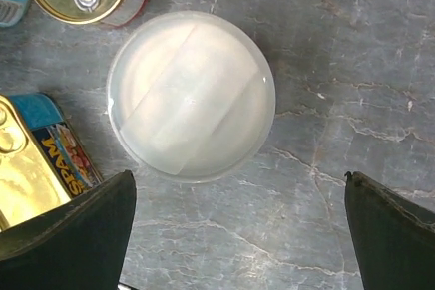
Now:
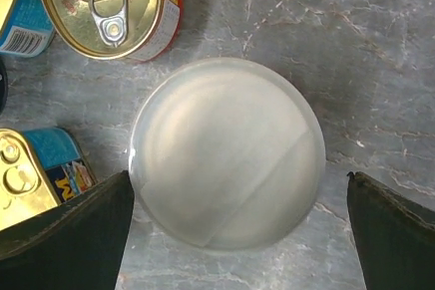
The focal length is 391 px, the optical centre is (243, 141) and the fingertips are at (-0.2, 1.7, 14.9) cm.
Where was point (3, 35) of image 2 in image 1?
out of view
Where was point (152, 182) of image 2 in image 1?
[128, 123]
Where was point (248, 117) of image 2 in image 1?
[208, 61]
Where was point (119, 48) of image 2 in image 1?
[93, 13]
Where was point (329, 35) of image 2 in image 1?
out of view
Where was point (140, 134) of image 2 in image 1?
[115, 83]
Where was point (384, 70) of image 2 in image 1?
[340, 26]
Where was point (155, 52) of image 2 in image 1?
[127, 17]
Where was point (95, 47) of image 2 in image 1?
[70, 13]
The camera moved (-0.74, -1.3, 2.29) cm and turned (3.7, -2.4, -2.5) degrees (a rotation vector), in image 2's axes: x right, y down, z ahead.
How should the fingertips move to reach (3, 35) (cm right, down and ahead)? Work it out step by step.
In image 1: out of view, so can't triangulate
Depth ~ 21.0 cm
Right of the camera ~ -13.1 cm
Down from the camera ~ -5.8 cm
From the fingertips = (right, down, depth) - fingertips = (-13.1, -5.8, 21.0) - (-0.2, 1.7, 14.9) = (-12.9, -7.5, 6.1) cm
Between the fingers? no
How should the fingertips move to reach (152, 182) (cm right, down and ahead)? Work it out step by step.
In image 1: (128, 123)
Lens distortion: small
Corrected for the turn = (128, 123) rotated by (-3.7, 2.4, 2.5) degrees = (146, 144)
Parallax in y = 144 - 182 = -38 px
Pixels from centre = 144 - 141 = 3 px
Depth = (focal length * move down - pixels from centre * move ahead) / parallax = (391 * (-1.3) - 3 * 2.29) / (-38) = (-508.3 - 6.87) / (-38) = -515.17 / (-38) = 13.6 cm
Right of the camera = (x - centre x) * depth / focal length = (152 - 243) * 13.6 / 391 = -3.2 cm
Down from the camera = (y - centre y) * depth / focal length = (182 - 141) * 13.6 / 391 = 1.4 cm
From the fingertips = (right, down, depth) - fingertips = (-3.2, 1.4, 13.6) - (-0.2, 1.7, 14.9) = (-3.0, -0.3, -1.3) cm
Between the fingers? maybe
